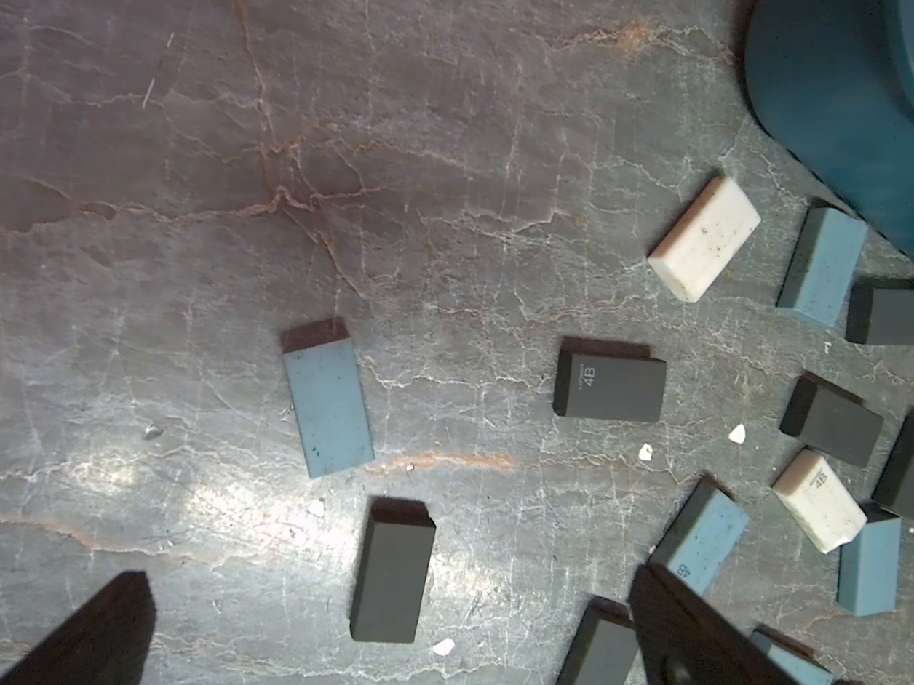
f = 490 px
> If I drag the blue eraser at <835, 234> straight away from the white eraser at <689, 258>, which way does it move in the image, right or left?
right
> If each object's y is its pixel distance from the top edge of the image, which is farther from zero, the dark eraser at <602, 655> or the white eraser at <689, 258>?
the dark eraser
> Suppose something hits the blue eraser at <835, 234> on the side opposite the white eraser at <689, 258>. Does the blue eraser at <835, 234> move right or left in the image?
left
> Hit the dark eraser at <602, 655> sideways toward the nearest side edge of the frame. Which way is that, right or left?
right
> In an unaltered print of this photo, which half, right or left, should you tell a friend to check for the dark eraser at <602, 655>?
right
